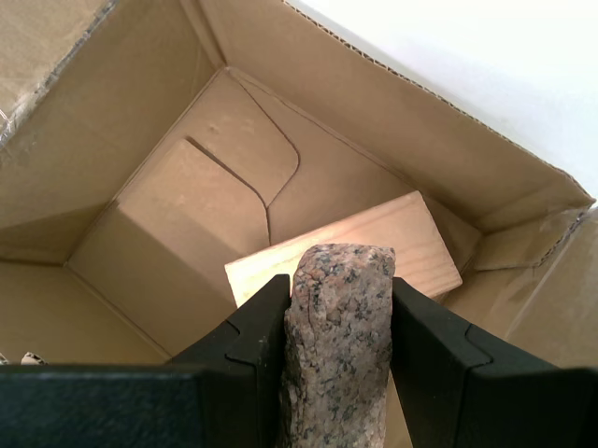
[request] Pick the nearer of the surface at x=450, y=314 and the surface at x=137, y=307. Format: JSON
[reply] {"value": "surface at x=450, y=314"}
[request] Pick the nearer of the surface at x=31, y=73 and the surface at x=218, y=179. Format: JSON
[reply] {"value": "surface at x=31, y=73"}
[request] Pick the nearer of the surface at x=516, y=159 and the surface at x=153, y=285. Format: JSON
[reply] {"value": "surface at x=516, y=159"}
[request] How far back from the lens is the surface at x=100, y=140 (inches)? Format: JSON
[reply] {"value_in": 8.7}
[request] Roughly how far is the surface at x=218, y=179 from the surface at x=31, y=73 in the actual scene (inches)? Format: JSON
[reply] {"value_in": 4.8}
[request] What is the Euclidean distance between the surface at x=516, y=159 and the surface at x=100, y=140 (inches)? Format: JSON
[reply] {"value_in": 9.0}
